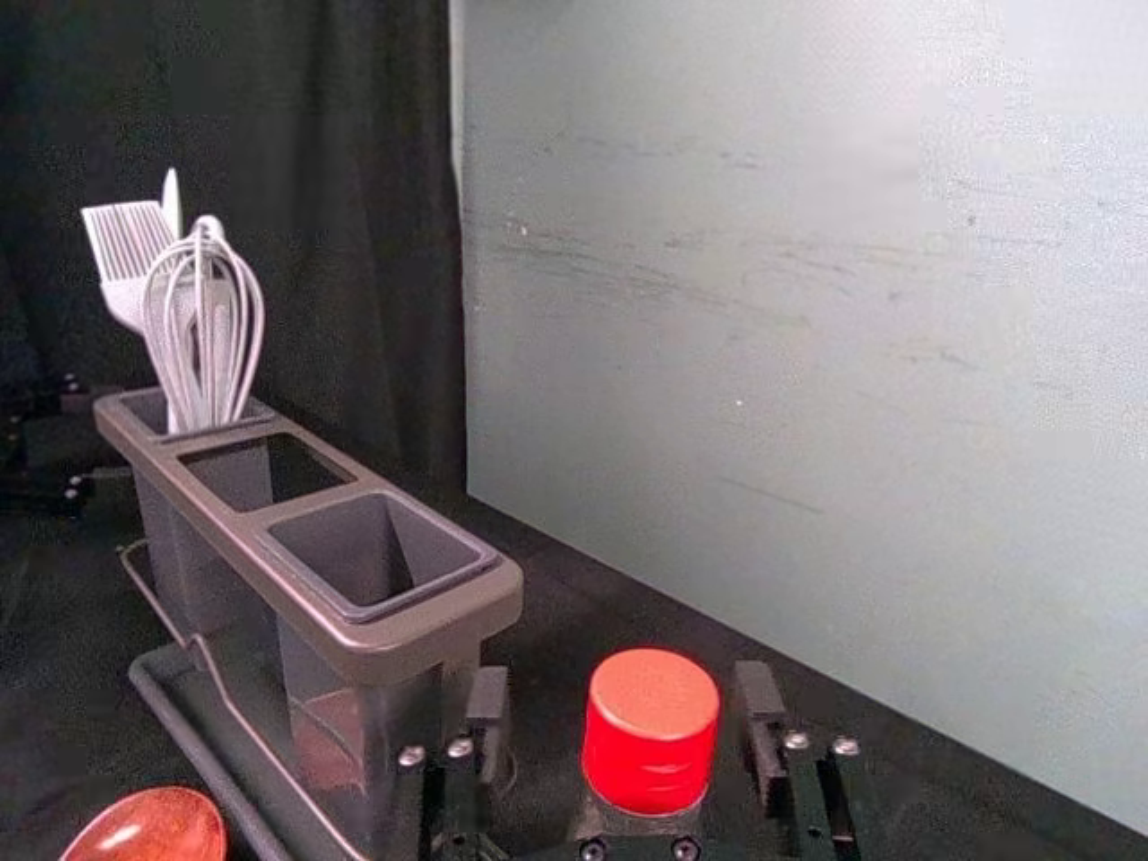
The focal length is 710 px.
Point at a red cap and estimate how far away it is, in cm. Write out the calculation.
Pixel: (650, 729)
Opposite edges: (583, 725), (716, 742)
Span in the image = √((716 - 583)² + (742 - 725)²) = 134 px
Real span ≈ 2.9 cm
Distance = focal length · real span / span in the image = 710 · 2.9 / 134 = 15.4 cm
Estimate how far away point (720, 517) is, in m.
0.801
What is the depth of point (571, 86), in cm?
77.8
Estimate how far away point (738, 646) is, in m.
0.442
